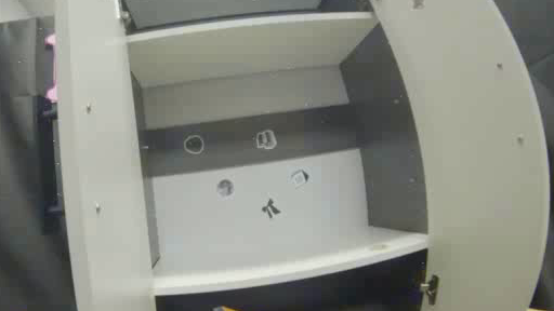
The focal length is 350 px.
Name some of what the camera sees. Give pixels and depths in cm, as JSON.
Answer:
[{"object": "white shoe cabinet", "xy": [276, 76], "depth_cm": 85.5}]

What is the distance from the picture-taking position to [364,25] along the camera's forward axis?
675mm

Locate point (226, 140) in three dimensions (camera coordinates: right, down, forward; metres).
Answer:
(-0.117, -0.038, 0.802)

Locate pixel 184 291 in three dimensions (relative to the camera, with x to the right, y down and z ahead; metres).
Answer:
(-0.128, 0.244, 0.497)

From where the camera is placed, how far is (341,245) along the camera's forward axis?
0.794 metres

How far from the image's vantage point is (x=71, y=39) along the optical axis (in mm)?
278

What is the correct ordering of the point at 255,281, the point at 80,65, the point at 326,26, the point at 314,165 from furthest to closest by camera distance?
the point at 314,165
the point at 326,26
the point at 255,281
the point at 80,65

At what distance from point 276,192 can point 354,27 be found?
44.3 centimetres

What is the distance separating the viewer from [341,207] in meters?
0.812

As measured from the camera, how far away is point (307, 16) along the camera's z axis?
0.622 metres

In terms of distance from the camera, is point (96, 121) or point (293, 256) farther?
point (293, 256)

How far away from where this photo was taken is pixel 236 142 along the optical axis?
80.5 centimetres

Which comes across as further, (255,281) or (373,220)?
(373,220)

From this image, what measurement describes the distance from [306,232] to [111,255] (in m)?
0.528

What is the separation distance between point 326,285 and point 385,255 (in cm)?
27.5

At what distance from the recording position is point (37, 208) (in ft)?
2.891

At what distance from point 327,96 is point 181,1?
0.435 meters

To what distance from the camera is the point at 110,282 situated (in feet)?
1.013
